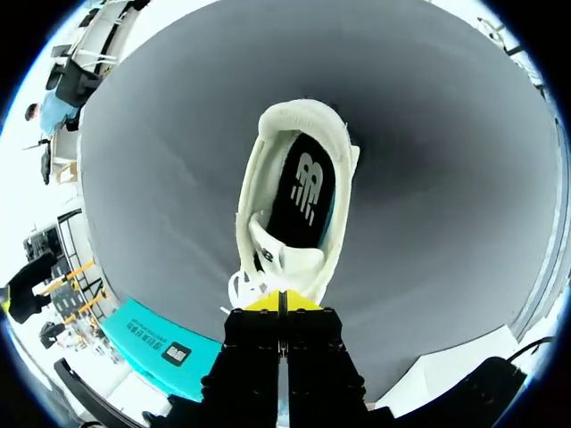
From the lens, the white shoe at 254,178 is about 14.1 cm away.
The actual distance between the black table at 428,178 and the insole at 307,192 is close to 15.0 cm.
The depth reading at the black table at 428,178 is 16.7 cm.
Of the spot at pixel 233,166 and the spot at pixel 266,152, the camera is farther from the spot at pixel 233,166.
